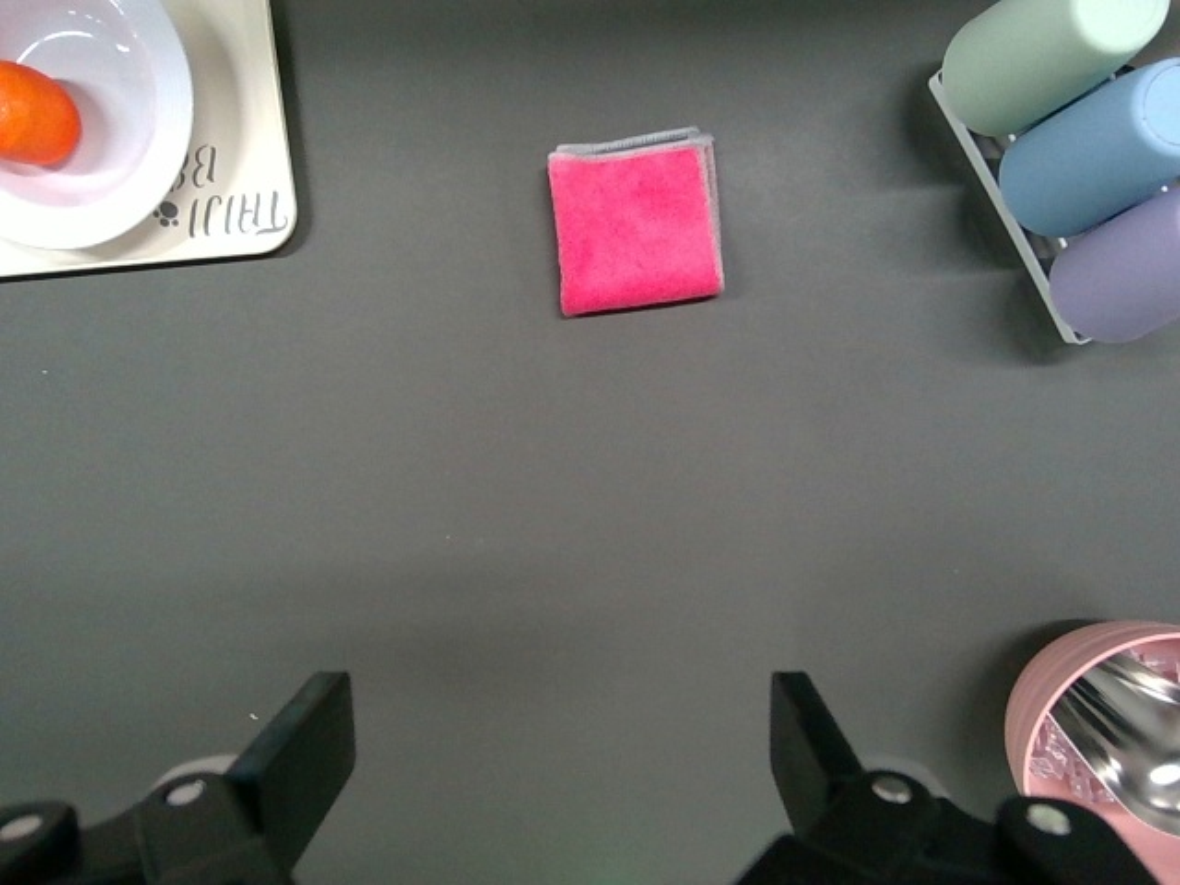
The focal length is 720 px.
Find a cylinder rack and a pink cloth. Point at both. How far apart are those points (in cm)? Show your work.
Cylinder rack: at (998, 198), depth ≈ 50.0 cm
Pink cloth: at (638, 227), depth ≈ 52.1 cm
Offset in the image plane ≈ 25.4 cm
Depth offset = 52.1 - 50.0 = 2.1 cm
Distance = √(offset in the image plane² + depth offset²) = √(25.4² + 2.1²) = 25.5 cm
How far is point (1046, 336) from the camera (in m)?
0.53
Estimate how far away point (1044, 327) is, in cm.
53.4
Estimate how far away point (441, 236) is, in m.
0.55
